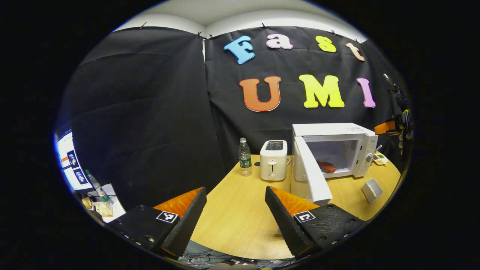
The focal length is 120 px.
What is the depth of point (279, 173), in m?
0.49
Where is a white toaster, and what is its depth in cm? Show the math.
Position in the image: (273, 160)
Edge pixels: (260, 160), (288, 160)
Span in pixels = 288 - 260 = 28 px
Actual span ≈ 12.0 cm
Depth = focal length × actual span / span in pixels = 120 × 12.0 / 28 = 51.4 cm
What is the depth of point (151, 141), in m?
0.57
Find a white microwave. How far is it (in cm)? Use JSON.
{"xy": [337, 131], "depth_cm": 38.1}
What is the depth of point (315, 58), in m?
0.60
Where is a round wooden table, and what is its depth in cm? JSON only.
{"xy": [232, 210], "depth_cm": 35.4}
